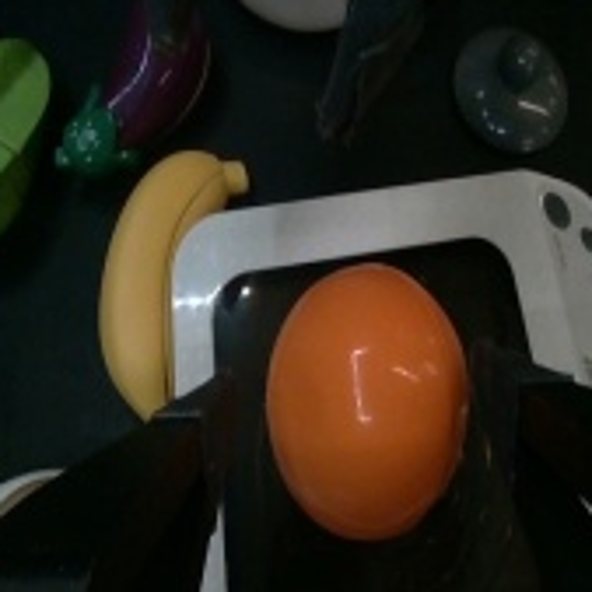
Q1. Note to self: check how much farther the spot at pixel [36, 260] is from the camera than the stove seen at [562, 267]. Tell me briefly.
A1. About 4.1 cm.

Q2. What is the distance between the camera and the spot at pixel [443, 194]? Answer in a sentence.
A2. I'd estimate 19.0 cm.

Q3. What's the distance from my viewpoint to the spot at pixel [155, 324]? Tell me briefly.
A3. 19.4 cm from the camera.

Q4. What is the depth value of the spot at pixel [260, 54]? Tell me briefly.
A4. Roughly 24.8 cm.

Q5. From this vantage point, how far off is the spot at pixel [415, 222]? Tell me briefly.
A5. 18.8 cm, roughly.

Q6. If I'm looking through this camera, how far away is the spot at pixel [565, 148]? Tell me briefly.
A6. Around 23.1 cm.

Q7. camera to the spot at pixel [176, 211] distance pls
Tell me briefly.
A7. About 20.2 cm.

